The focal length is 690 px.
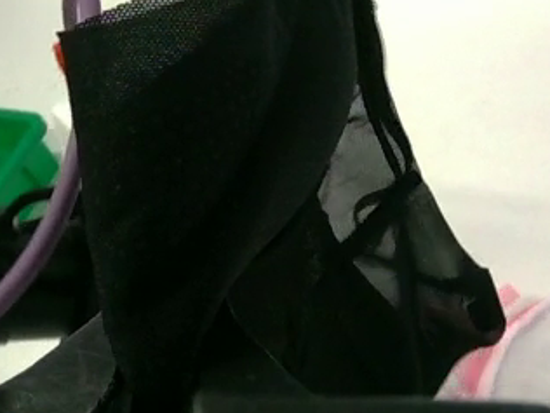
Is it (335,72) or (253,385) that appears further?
(335,72)

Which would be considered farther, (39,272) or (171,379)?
(39,272)

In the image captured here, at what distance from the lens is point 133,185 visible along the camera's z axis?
0.086 meters

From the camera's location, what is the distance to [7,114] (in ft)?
2.032

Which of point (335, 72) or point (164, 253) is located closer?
point (164, 253)

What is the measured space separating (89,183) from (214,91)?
2.0 centimetres

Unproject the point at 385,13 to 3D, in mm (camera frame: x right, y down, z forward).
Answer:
(100, -177, 636)

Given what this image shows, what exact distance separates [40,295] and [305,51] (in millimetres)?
231

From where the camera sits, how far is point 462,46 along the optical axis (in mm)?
584

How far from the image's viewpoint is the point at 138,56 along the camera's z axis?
0.275 ft

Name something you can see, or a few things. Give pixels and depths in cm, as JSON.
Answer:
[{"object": "bra", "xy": [221, 122], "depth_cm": 9.1}]

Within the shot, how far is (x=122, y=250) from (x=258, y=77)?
30 millimetres

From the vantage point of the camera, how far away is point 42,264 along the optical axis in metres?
0.286

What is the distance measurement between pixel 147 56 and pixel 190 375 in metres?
0.040

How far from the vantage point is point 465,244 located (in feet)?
1.574

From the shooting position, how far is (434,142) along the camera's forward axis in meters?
0.536

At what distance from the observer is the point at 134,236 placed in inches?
3.43

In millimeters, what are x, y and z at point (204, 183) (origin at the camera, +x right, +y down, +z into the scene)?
(-9, -3, 90)
